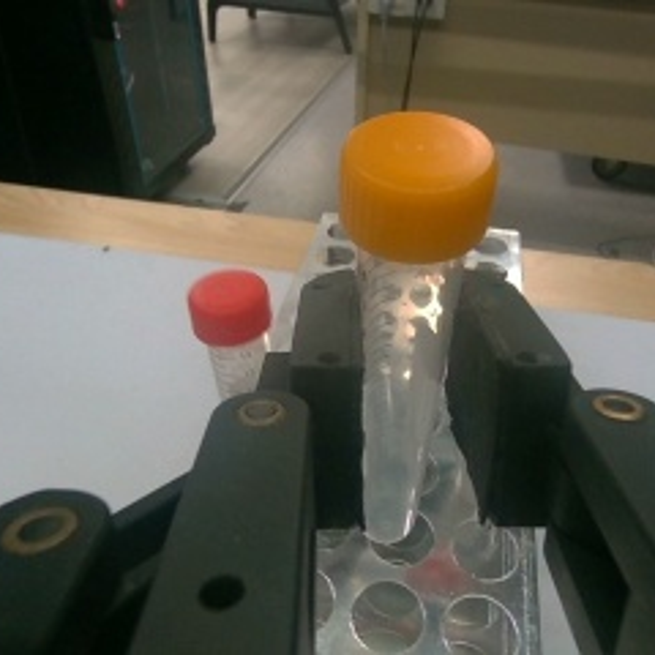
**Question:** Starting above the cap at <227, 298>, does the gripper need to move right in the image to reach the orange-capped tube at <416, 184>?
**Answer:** Yes

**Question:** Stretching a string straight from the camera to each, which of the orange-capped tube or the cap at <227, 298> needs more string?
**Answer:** The cap

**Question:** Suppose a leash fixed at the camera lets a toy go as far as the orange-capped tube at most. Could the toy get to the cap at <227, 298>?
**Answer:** No

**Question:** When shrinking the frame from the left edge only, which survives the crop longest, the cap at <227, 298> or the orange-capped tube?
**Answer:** The orange-capped tube

